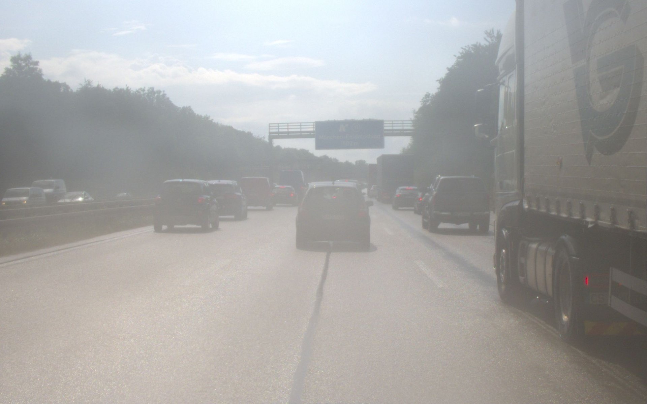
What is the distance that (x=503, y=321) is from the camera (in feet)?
42.4

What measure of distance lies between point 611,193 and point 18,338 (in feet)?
18.7

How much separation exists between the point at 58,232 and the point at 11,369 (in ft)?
68.4

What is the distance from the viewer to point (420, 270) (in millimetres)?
20437

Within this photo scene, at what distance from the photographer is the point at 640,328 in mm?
9968

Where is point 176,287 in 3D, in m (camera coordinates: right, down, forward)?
(-2.14, 1.30, 17.03)

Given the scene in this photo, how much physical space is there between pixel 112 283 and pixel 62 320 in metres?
4.56

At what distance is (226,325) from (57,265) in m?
9.37

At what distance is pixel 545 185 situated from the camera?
12420mm

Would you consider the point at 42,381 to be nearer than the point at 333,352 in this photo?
Yes

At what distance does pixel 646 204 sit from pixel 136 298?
8.64 metres

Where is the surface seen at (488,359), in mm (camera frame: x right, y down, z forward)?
(1454, 1391, 10021)

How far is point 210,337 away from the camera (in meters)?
11.6

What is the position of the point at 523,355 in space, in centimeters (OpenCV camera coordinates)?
(181, 141, 1037)

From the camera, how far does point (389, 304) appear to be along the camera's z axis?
48.1 feet

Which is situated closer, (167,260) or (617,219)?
(617,219)

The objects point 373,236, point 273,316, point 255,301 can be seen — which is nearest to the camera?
point 273,316

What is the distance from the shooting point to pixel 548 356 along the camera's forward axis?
10.3 m

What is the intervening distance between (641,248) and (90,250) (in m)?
19.3

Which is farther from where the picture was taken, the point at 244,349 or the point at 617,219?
the point at 244,349

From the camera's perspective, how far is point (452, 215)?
35512 mm

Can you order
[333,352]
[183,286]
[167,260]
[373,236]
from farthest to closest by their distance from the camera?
[373,236], [167,260], [183,286], [333,352]

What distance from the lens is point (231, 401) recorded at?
26.8 feet
